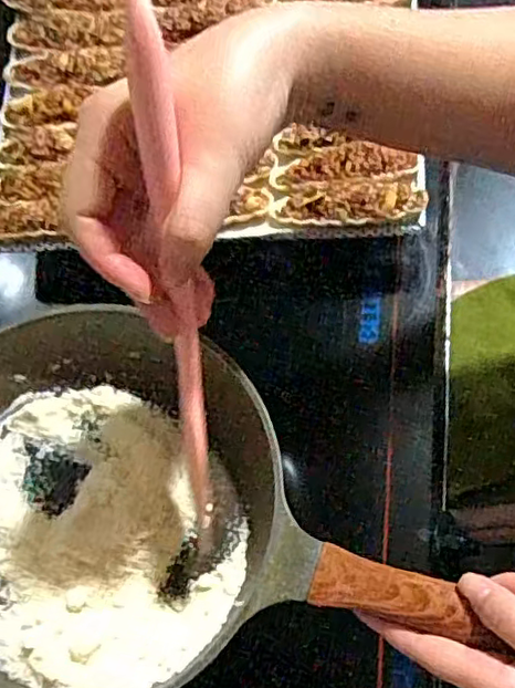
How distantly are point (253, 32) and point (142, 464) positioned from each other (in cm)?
25.5

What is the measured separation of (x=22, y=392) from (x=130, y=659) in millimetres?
196

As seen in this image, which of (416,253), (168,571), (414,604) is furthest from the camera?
(416,253)

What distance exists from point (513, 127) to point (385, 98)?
0.071 meters

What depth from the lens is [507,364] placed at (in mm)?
540

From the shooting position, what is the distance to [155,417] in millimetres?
466

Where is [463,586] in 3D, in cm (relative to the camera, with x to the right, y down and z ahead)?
(10.2, 12.1, 31.1)

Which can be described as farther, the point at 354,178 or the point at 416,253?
the point at 416,253

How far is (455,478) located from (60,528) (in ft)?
0.969

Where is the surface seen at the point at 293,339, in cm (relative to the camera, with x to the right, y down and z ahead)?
(3.2, 0.1, 56.0)

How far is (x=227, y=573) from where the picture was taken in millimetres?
415

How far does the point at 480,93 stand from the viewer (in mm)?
328

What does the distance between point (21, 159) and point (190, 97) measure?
31.3 cm

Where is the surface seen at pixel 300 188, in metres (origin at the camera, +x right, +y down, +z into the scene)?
(0.034, -0.104, 0.501)

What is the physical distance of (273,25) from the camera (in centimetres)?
30.4

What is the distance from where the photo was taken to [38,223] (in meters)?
0.524

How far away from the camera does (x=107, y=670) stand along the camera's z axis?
0.390 m

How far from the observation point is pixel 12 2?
63.4 centimetres

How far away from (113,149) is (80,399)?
226 millimetres

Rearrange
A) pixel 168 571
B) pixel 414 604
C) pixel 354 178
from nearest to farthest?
pixel 414 604 → pixel 168 571 → pixel 354 178

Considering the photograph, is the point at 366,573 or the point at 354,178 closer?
the point at 366,573

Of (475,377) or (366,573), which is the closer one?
(366,573)

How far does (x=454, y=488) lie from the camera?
519mm
